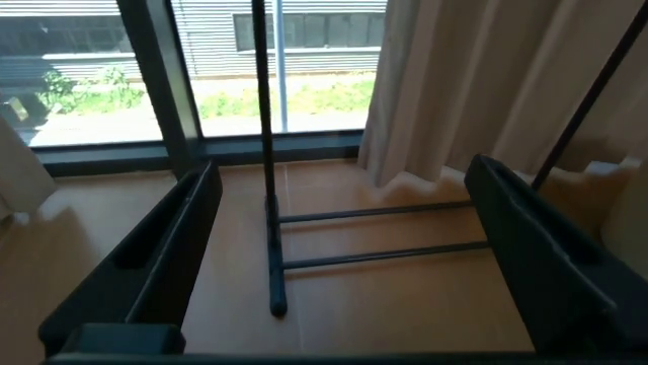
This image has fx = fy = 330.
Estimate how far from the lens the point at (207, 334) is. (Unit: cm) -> about 76.2 centimetres
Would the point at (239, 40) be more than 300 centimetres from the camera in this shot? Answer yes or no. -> no
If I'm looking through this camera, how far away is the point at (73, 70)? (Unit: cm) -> about 108.8 centimetres
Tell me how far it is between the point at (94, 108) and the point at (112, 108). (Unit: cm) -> about 6.0 centimetres
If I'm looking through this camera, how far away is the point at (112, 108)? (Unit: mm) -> about 1175 millimetres
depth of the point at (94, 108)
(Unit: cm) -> about 116.5 centimetres
